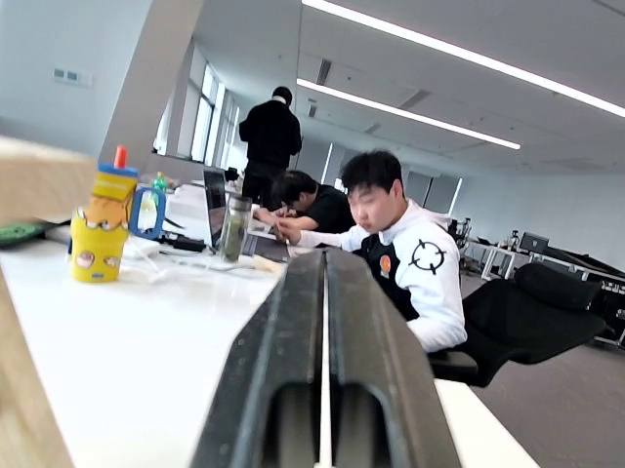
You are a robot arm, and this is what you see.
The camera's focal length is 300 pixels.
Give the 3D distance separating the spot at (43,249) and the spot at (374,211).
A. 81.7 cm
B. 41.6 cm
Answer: A
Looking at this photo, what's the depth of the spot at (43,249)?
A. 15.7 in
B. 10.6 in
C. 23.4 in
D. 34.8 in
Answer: C
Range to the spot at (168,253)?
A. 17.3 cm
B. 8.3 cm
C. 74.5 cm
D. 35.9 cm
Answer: C
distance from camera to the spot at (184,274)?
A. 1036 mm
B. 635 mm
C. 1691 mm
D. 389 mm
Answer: B
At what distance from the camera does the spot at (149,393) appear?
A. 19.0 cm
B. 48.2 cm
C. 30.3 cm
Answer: C
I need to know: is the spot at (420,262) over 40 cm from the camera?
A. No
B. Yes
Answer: B
